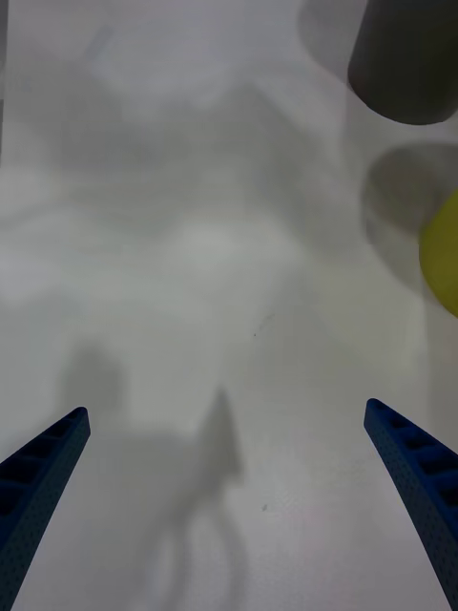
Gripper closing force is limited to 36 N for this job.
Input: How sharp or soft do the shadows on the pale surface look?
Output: Most of the shadows look soft and blurry.
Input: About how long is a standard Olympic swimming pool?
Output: A standard Olympic swimming pool is 50 metres long.
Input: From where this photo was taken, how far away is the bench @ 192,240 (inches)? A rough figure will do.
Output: 15 inches.
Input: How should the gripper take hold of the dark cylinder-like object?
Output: Grip gently around its sides
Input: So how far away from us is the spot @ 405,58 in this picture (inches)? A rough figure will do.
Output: 16 inches.
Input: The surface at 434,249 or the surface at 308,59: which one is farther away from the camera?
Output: The surface at 308,59.
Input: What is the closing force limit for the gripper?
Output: 36 N
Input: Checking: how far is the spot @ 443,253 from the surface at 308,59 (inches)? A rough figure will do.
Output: 14 inches.
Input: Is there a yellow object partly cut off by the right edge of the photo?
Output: Yes, a rounded yellow object is partly visible at the right edge.
